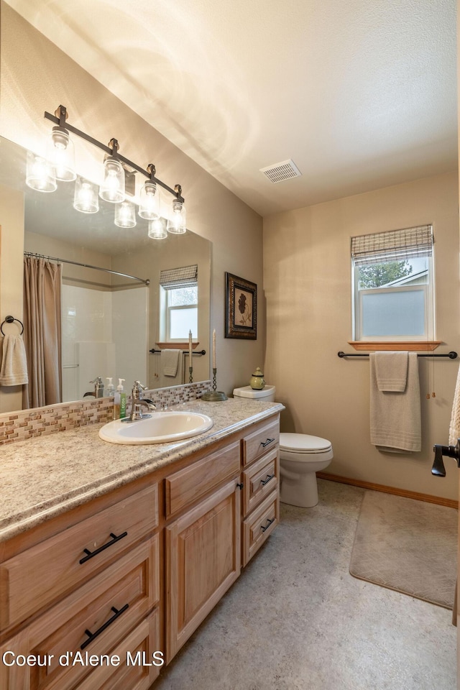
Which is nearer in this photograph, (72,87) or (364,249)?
(72,87)

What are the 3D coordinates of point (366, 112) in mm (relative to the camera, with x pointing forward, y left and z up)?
(1715, -782, 1328)

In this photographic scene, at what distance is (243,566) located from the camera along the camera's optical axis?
1.55 m

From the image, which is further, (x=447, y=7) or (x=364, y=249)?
(x=364, y=249)

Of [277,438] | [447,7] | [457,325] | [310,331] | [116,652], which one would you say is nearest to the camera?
[116,652]

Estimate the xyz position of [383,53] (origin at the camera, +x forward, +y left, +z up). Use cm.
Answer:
(138, -71, 134)

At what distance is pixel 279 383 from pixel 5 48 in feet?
9.10

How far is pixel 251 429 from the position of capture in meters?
1.59

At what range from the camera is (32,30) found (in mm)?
1216

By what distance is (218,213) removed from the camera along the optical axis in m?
2.39

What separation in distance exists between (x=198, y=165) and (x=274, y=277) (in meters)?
1.27

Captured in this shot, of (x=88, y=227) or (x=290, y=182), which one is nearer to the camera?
(x=88, y=227)

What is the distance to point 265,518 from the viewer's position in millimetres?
1753

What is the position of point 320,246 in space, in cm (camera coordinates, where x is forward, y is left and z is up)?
(283, -86, 92)

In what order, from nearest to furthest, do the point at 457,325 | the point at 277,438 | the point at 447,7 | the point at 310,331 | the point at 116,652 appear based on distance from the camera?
the point at 116,652 → the point at 447,7 → the point at 277,438 → the point at 457,325 → the point at 310,331

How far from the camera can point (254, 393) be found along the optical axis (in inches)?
95.5

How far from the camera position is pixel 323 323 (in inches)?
111

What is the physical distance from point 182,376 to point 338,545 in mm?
1444

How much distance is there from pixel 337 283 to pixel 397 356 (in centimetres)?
81

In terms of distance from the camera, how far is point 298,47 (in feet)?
4.43

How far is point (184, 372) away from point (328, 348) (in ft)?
4.75

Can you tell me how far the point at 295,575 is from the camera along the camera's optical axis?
1636 mm

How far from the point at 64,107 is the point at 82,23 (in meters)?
0.34
